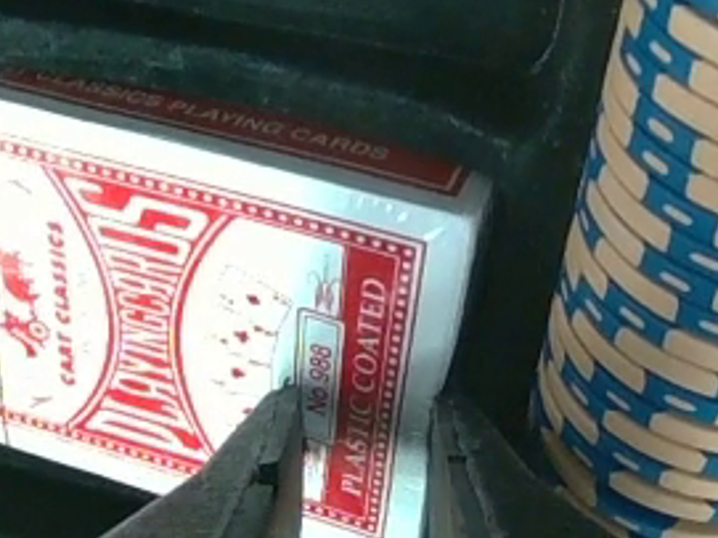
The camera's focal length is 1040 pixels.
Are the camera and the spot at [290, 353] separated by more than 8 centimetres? yes
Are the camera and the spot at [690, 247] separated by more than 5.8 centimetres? yes
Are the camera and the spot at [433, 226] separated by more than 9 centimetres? yes
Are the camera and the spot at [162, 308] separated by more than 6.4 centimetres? yes
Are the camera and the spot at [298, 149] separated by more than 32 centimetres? no
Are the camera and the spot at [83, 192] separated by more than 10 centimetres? yes
